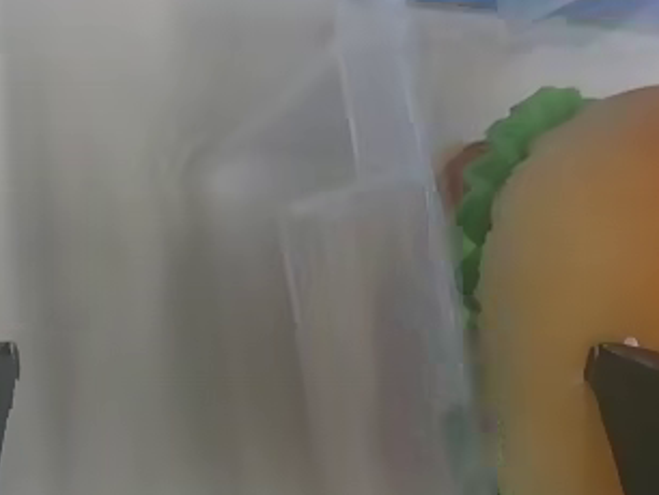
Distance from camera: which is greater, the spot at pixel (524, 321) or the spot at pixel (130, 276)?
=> spot at pixel (130, 276)
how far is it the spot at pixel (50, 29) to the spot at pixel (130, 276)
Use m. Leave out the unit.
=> 0.045
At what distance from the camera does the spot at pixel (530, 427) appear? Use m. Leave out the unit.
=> 0.108
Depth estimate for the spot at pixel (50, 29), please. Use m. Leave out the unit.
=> 0.144
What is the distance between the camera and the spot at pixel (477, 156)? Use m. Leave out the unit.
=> 0.127
